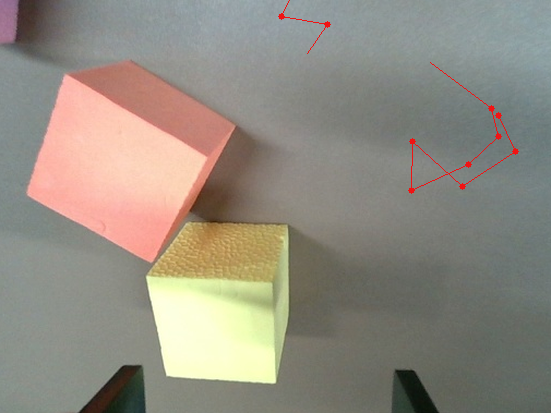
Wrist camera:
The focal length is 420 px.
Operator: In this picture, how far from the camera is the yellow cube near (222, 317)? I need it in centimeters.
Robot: 20.3 cm
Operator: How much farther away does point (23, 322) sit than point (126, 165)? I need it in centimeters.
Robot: 11.9 cm
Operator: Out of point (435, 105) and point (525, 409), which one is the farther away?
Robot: point (525, 409)
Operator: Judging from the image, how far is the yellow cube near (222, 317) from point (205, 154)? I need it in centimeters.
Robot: 8.1 cm
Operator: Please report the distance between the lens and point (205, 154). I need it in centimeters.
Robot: 17.3 cm
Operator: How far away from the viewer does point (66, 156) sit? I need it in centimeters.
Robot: 17.8 cm
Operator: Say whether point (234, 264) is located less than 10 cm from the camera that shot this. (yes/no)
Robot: no
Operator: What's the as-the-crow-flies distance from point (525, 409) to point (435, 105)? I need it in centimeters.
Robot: 22.5 cm
